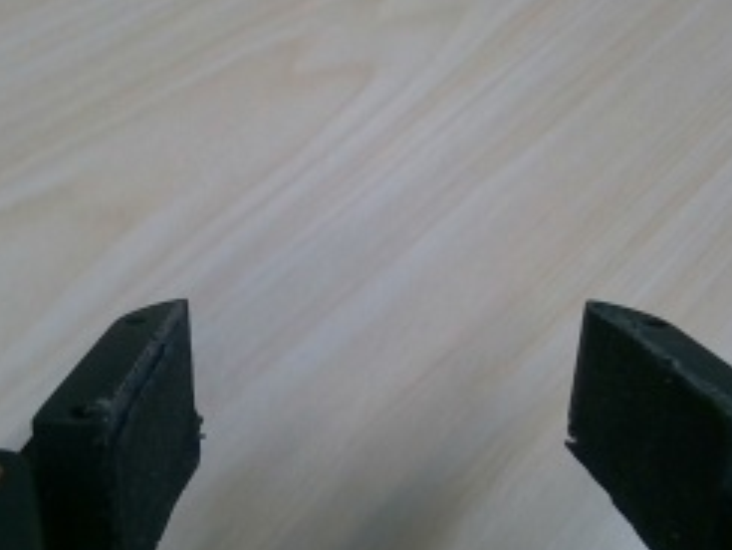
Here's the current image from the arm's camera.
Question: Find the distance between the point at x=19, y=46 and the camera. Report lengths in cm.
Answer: It's roughly 17.5 cm from the lens.

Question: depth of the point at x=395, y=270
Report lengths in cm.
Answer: About 15.3 cm from the camera.

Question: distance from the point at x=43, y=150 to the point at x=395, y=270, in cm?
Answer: Looks like 9.3 cm.

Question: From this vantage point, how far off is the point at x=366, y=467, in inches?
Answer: I'd say 5.0 in.

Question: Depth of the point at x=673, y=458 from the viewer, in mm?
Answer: The depth is 79 mm.

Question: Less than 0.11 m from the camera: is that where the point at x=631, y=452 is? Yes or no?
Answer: Yes.

